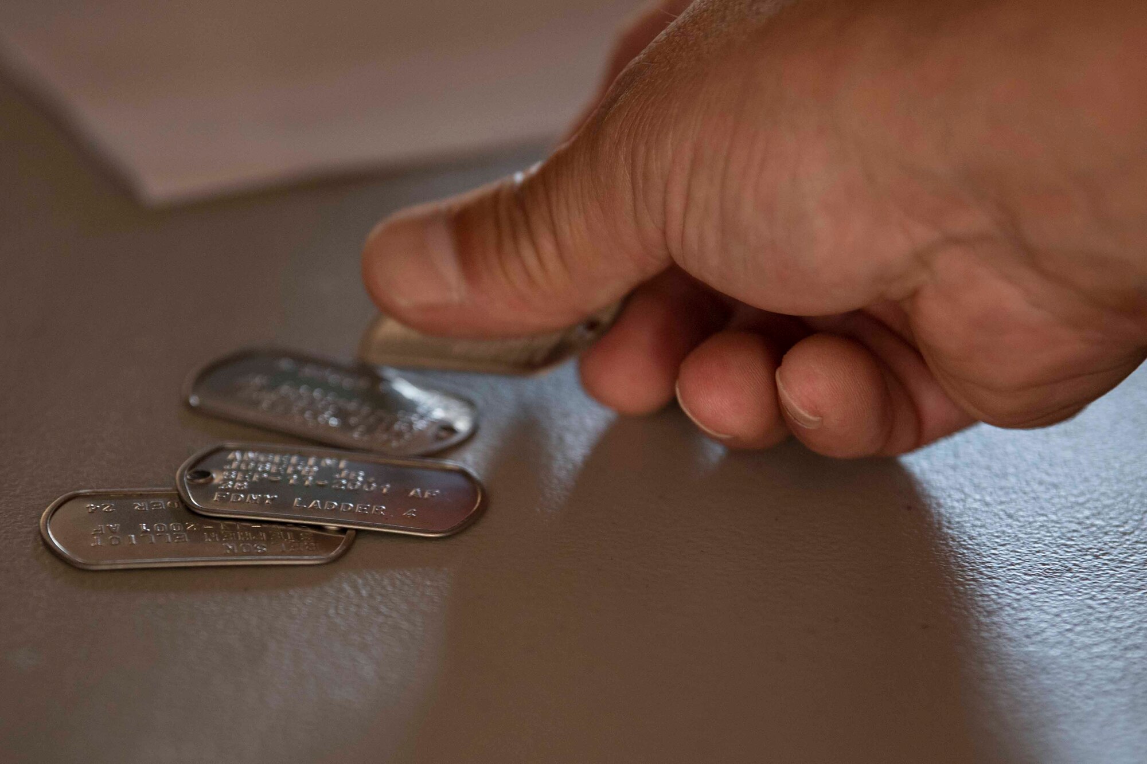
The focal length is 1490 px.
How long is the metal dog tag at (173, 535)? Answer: 5 cm
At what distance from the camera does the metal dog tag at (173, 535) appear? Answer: 24 cm
